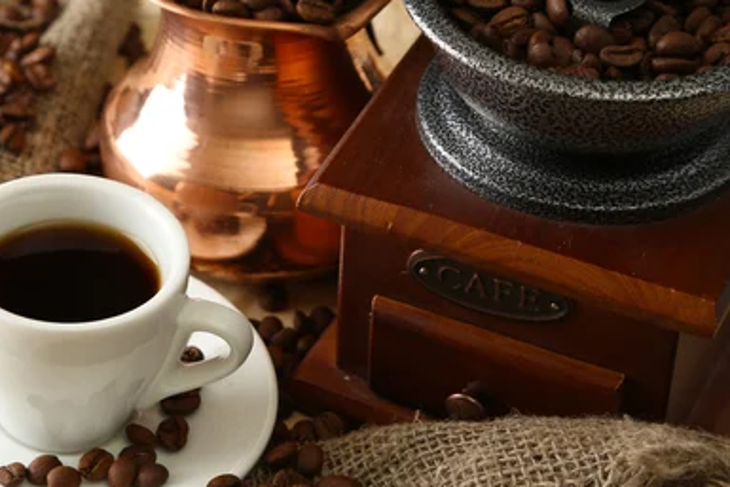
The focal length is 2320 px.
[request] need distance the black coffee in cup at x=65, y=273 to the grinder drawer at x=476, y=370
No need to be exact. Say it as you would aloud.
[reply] twelve centimetres
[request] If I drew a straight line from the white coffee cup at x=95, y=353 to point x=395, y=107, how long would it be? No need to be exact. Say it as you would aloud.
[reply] twelve centimetres
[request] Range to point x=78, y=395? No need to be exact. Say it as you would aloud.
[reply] sixty-five centimetres
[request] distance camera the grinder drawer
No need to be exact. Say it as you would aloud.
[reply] sixty-eight centimetres
